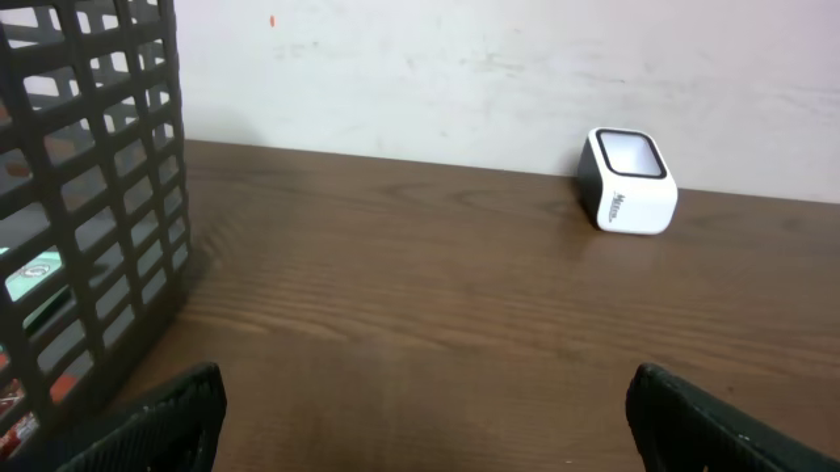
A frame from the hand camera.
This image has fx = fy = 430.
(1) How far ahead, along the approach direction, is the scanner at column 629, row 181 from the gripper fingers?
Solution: 371 millimeters along the approach axis.
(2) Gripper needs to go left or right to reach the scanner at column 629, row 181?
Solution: Right, that's it.
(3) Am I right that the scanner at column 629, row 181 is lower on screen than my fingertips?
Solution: No.
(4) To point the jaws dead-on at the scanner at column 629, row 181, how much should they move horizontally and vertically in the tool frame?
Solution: The gripper should go 225 millimeters right and 78 millimeters down.
